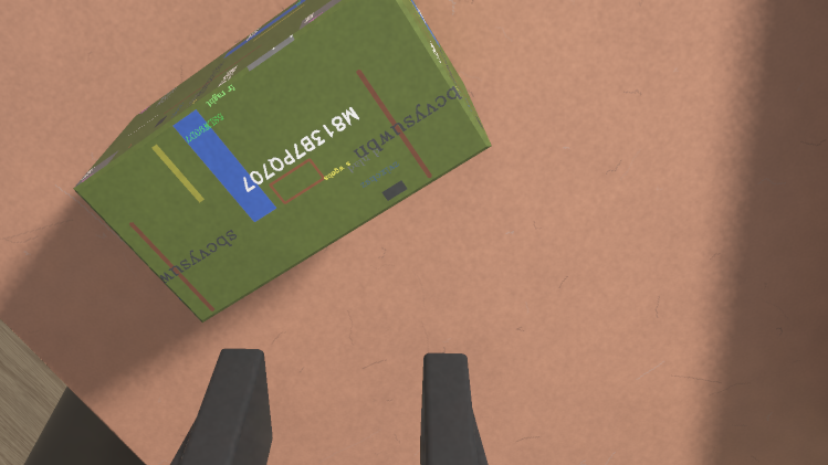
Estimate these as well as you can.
1. Find the gripper displacement, left-right and up-down in the camera view, that aligns it with the box at (284,147). [mm] Roughly is fine. Leave out the unit. Use signs: + is right and down.
(-12, -37)
2. How far is the box at (284,147) in front of your fingers, counting only the gripper's forward direction in mm? Roughly is fine. Leave out the unit.
25
3. How far apart are the fingertips and the point at (628,8) in mm? Roughly is fine. Leave out the unit.
109
4. Align with the point at (87,284): left or right?
left
5. From fingertips to the point at (310,336), what's the distance in mm? Roughly is fine. Leave out the unit.
79
6. How far past the fingertips, in the pointing direction, is the point at (87,284) in mm? Roughly is fine. Leave out the unit.
64
